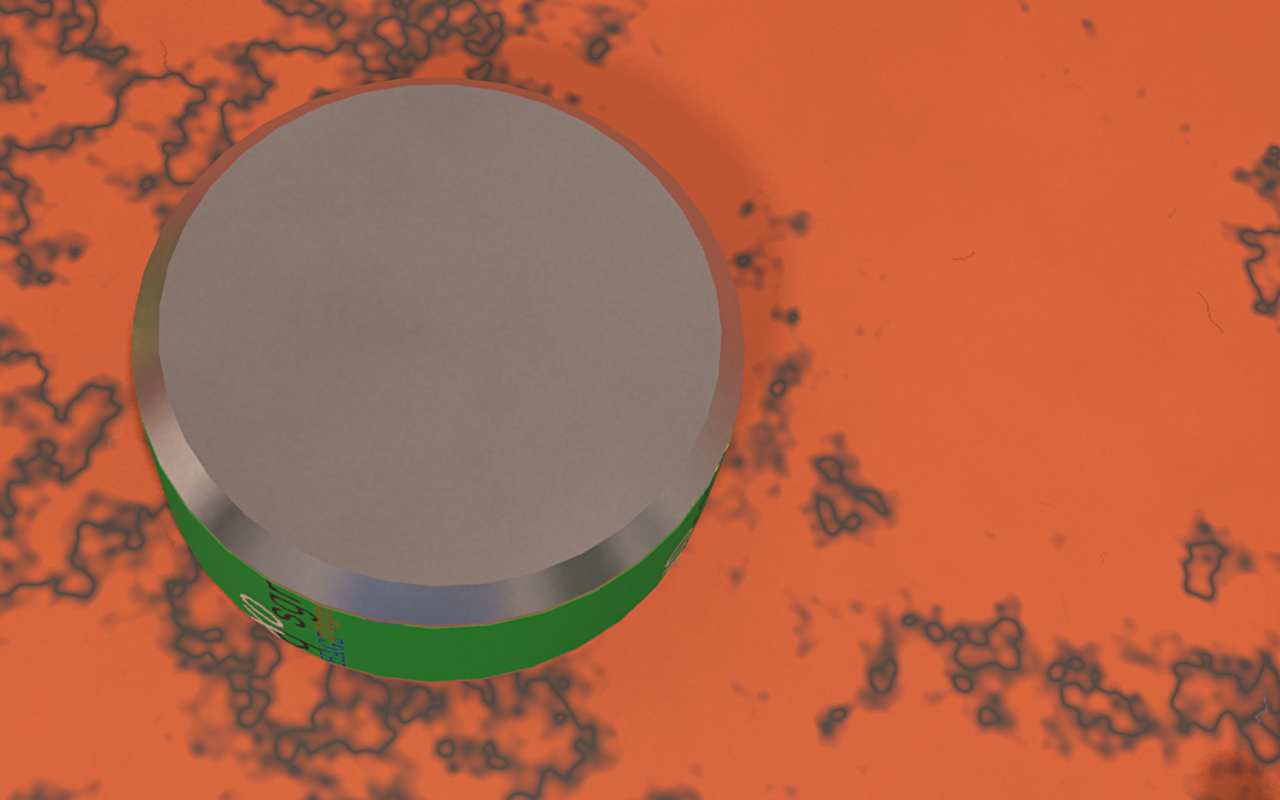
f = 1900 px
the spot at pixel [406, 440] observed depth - 25 centimetres
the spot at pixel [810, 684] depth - 28 centimetres
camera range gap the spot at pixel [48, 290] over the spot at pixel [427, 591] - 5 centimetres
